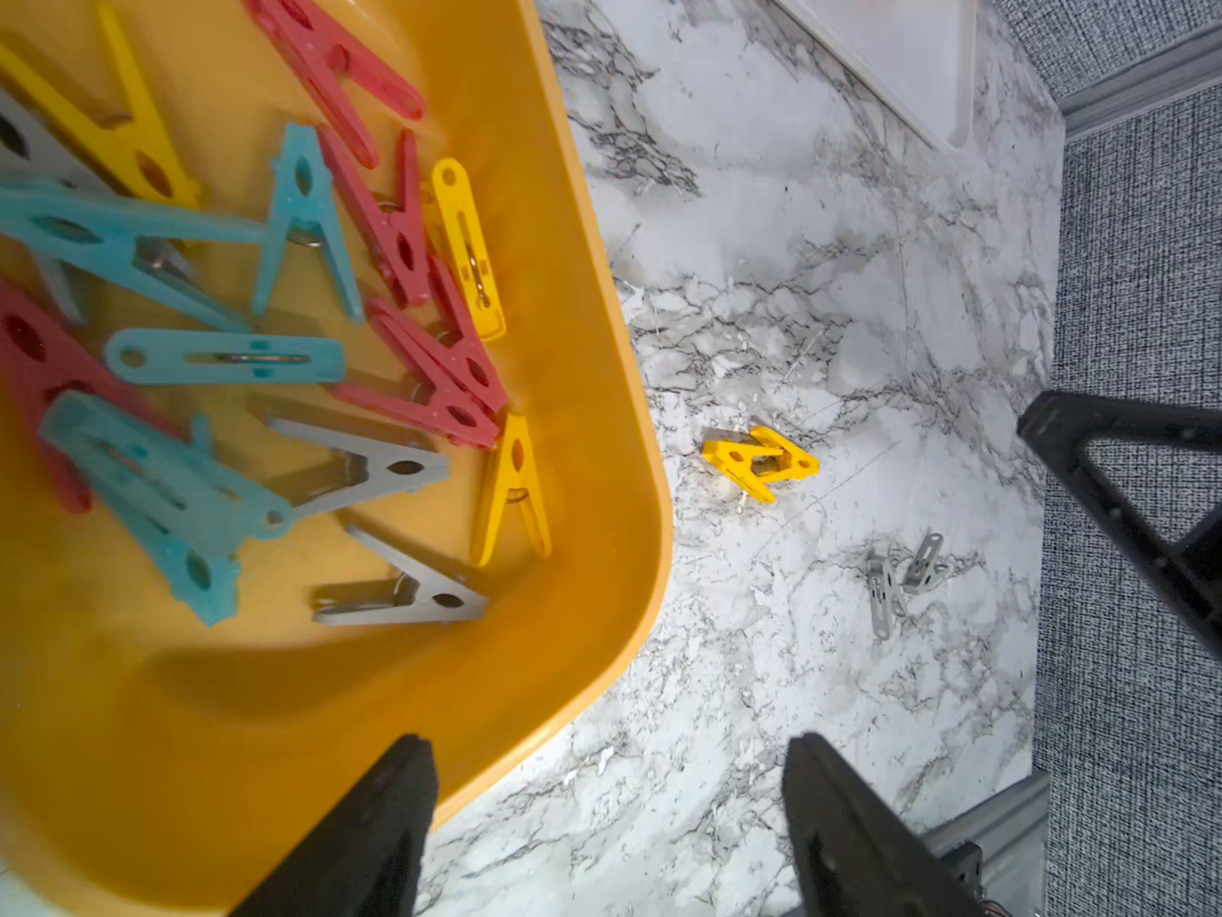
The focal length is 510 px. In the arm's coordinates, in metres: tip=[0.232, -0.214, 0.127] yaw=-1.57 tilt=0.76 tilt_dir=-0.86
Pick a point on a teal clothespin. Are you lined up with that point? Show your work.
Teal clothespin: pixel (302, 205)
Spot straight below the gripper: (427, 620)
Error right in the picture ≈ -0.038 m
Error up in the picture ≈ 0.123 m
Picture right, in the arm's axes = (cos(yaw), sin(yaw)) = (cos(-1.57), sin(-1.57)) = (0.001, -1.000)
Picture up, in the arm's axes = (-sin(yaw), cos(yaw)) = (1.000, 0.001)
Move = error right × picture right + error up × picture up = -0.038 × (0.001, -1.000) + 0.123 × (1.000, 0.001) = (0.123, 0.038) m
Target = tip + move = (0.232, -0.214) + (0.123, 0.038) = (0.355, -0.176) m
Length of the move = √(0.123² + 0.038²) = 0.129 m
Lined up (within 0.02 m)? 0.129 ≥ 0.02, so no
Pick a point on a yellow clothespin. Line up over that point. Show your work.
Yellow clothespin: pixel (730, 456)
Spot straight below the gripper: (427, 620)
Error right in the picture ≈ 0.159 m
Error up in the picture ≈ 0.055 m
Picture right, in the arm's axes = (cos(yaw), sin(yaw)) = (cos(-1.57), sin(-1.57)) = (0.001, -1.000)
Picture up, in the arm's axes = (-sin(yaw), cos(yaw)) = (1.000, 0.001)
Move = error right × picture right + error up × picture up = 0.159 × (0.001, -1.000) + 0.055 × (1.000, 0.001) = (0.055, -0.159) m
Target = tip + move = (0.232, -0.214) + (0.055, -0.159) = (0.287, -0.373) m
Length of the move = √(0.055² + (-0.159)²) = 0.168 m
Lined up to begin with (within 0.02 m)? 0.168 ≥ 0.02, so no
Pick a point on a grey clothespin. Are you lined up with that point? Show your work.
Grey clothespin: pixel (399, 466)
Spot straight below the gripper: (427, 620)
Error right in the picture ≈ -0.009 m
Error up in the picture ≈ 0.050 m
Picture right, in the arm's axes = (cos(yaw), sin(yaw)) = (cos(-1.57), sin(-1.57)) = (0.001, -1.000)
Picture up, in the arm's axes = (-sin(yaw), cos(yaw)) = (1.000, 0.001)
Move = error right × picture right + error up × picture up = -0.009 × (0.001, -1.000) + 0.050 × (1.000, 0.001) = (0.050, 0.009) m
Target = tip + move = (0.232, -0.214) + (0.050, 0.009) = (0.282, -0.205) m
Length of the move = √(0.050² + 0.009²) = 0.051 m
Lined up (within 0.02 m)? 0.051 ≥ 0.02, so no
